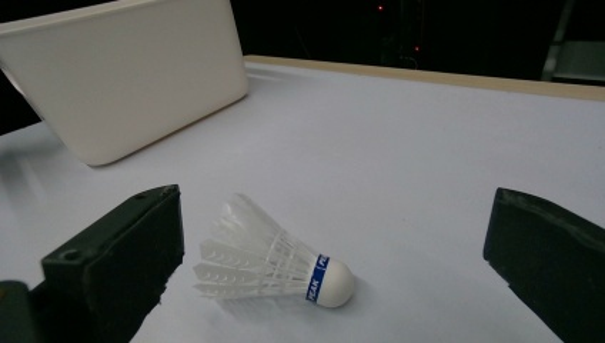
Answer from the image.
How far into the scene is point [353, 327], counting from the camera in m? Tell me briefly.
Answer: It's roughly 0.164 m from the lens.
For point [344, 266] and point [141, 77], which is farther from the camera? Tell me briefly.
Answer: Looks like point [141, 77].
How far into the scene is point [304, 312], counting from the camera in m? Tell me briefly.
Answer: Somewhere near 0.175 m.
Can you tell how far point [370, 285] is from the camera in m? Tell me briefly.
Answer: About 0.182 m from the camera.
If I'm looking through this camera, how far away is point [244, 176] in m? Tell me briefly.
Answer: Approximately 0.294 m.
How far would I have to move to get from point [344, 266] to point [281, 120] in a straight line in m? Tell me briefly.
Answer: It's about 0.244 m.
